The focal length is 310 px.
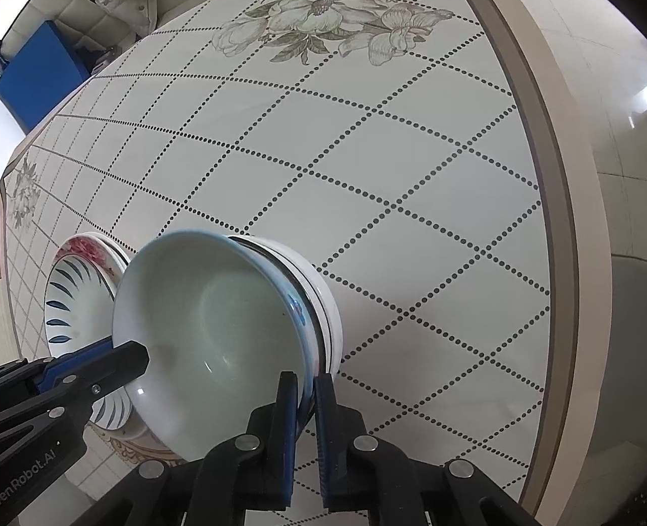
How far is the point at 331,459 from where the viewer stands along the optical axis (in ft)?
0.223

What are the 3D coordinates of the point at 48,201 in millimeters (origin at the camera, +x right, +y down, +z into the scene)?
(-379, -103, 300)

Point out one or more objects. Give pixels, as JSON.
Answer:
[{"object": "white bowl", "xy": [325, 308]}]

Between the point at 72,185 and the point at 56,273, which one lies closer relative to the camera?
the point at 56,273

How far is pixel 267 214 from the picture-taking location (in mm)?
210

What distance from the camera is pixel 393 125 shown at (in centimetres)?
18.4

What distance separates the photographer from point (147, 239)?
242 millimetres

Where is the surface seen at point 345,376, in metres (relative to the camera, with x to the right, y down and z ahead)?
(0.016, 0.076, 0.199)

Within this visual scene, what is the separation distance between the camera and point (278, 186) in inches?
8.14

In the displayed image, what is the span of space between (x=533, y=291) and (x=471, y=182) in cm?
7.9

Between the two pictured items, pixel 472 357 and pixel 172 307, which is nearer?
pixel 172 307

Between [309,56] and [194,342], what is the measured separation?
0.704 feet

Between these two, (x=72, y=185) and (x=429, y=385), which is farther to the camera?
(x=72, y=185)

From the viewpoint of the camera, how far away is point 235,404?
0.155m

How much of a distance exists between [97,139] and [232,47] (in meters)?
0.186

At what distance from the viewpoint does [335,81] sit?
0.193 m

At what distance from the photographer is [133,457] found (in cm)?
27.4

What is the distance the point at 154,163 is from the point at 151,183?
0.019 m
